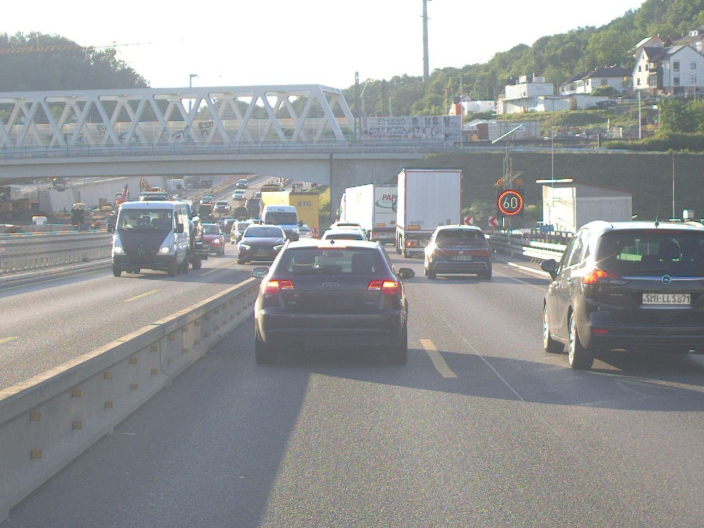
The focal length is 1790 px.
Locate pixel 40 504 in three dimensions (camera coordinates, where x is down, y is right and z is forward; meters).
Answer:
(1.31, -1.71, 9.88)

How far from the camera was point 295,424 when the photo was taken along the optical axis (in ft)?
45.9

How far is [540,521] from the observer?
936 centimetres

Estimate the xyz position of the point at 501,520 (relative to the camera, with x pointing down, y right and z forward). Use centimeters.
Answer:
(135, 79, 947)

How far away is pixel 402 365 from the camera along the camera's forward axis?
65.4 feet

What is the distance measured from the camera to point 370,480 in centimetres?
1090

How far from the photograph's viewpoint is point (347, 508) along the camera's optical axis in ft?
32.4

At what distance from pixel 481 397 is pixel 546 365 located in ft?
12.3

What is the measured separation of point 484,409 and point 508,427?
1296 mm

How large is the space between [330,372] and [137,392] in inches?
189

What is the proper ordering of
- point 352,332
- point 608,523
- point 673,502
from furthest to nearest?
point 352,332, point 673,502, point 608,523

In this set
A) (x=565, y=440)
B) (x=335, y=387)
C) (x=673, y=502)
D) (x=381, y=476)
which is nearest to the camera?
(x=673, y=502)

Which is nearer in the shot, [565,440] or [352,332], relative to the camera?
[565,440]

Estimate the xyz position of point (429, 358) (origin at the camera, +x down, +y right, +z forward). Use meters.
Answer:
(1.11, 0.92, 21.23)

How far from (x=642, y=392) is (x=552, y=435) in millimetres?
3867

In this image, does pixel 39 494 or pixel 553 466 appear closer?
pixel 39 494

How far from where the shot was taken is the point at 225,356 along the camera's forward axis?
837 inches

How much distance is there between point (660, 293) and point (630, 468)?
7.04m

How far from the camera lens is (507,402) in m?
15.8

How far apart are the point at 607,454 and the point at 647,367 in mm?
7887

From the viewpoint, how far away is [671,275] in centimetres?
1844

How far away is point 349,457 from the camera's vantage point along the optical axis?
12.2 meters

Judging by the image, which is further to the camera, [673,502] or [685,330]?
[685,330]
